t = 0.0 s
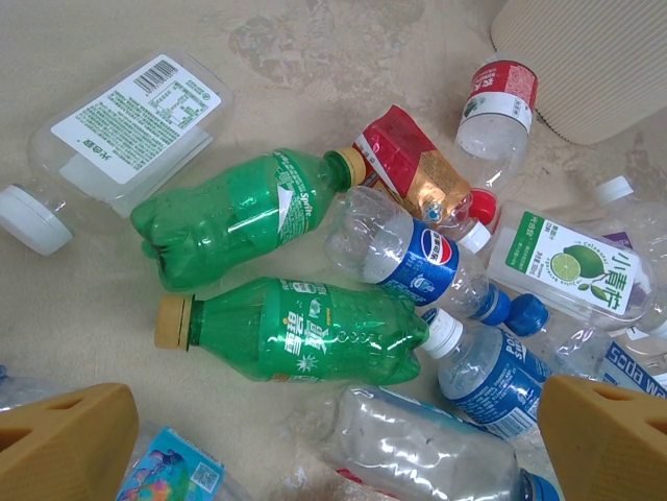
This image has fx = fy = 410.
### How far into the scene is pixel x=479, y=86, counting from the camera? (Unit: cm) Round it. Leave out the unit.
38

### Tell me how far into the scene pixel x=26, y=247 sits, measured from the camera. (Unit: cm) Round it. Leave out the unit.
24

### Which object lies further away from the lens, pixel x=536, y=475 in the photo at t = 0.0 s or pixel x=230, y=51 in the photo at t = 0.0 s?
pixel x=230, y=51 in the photo at t = 0.0 s

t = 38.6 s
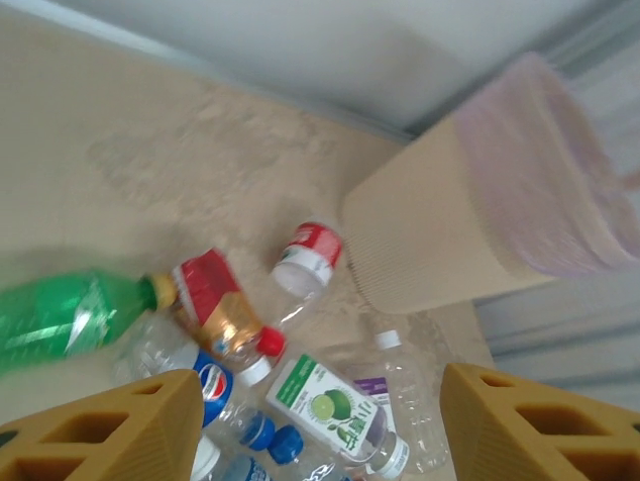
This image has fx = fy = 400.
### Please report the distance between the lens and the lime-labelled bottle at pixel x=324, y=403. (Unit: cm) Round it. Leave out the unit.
38

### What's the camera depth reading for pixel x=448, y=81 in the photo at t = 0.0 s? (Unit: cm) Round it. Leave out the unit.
43

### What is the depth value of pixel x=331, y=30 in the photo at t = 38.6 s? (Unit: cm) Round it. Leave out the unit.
62

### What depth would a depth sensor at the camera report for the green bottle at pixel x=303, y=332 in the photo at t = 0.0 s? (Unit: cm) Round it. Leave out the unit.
22

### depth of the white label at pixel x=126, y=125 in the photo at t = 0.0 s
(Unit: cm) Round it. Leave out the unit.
25

